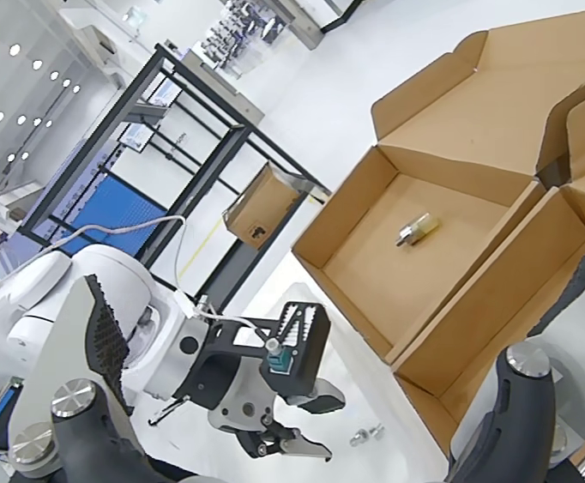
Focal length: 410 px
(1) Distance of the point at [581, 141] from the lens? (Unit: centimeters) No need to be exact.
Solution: 32 cm
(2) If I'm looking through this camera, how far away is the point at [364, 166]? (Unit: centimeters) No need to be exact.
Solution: 62 cm
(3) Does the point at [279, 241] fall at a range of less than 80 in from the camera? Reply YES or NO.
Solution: YES
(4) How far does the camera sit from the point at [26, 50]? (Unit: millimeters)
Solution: 4799 mm
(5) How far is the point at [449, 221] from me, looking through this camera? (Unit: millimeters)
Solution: 496 mm
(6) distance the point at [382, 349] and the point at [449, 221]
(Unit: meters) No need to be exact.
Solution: 0.18 m
